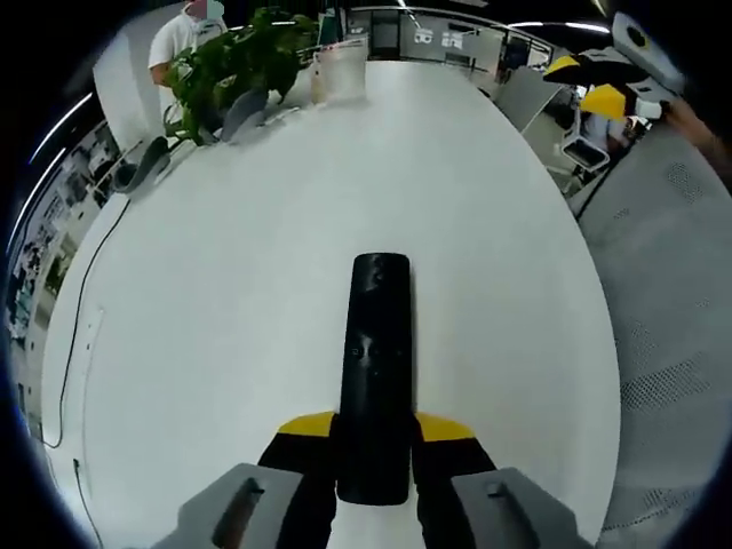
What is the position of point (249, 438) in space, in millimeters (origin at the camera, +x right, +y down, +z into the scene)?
(-79, 87, 113)

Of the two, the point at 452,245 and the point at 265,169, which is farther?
the point at 265,169

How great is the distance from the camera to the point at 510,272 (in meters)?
0.166

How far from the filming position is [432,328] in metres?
0.147

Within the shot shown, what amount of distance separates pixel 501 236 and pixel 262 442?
9.19 inches

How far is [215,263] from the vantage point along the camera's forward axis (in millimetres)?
175

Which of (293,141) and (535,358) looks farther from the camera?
(293,141)

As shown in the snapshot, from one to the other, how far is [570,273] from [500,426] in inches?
5.78

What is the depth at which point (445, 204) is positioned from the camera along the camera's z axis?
201 mm

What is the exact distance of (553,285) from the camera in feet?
0.527

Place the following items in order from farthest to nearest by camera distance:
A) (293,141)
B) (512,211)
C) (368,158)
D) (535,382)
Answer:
(293,141) > (368,158) > (512,211) > (535,382)

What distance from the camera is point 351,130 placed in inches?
11.06

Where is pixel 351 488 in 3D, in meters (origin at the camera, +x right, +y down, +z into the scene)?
(-0.013, 0.092, 0.088)

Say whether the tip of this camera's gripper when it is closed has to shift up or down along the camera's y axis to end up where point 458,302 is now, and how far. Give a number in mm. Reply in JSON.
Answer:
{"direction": "up", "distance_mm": 46}

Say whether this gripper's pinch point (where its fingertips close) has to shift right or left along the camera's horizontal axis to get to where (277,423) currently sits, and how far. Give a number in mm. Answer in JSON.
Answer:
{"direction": "left", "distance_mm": 58}

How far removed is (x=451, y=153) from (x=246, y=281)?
262 millimetres

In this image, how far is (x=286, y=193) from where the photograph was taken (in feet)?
0.699

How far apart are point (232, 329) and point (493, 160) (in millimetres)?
330

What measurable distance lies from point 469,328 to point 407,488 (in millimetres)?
102

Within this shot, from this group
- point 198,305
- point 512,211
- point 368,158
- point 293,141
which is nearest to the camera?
point 198,305

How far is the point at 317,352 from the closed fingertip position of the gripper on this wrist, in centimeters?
4.2

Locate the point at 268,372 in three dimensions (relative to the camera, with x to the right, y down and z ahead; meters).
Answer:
(-0.069, 0.048, 0.134)

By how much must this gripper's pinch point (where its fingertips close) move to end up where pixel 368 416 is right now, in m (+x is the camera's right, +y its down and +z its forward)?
(-0.002, 0.007, -0.019)

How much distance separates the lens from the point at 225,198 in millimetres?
219

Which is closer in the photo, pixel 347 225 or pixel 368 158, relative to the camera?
pixel 347 225

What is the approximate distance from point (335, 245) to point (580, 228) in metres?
0.263

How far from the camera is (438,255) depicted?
0.568 ft
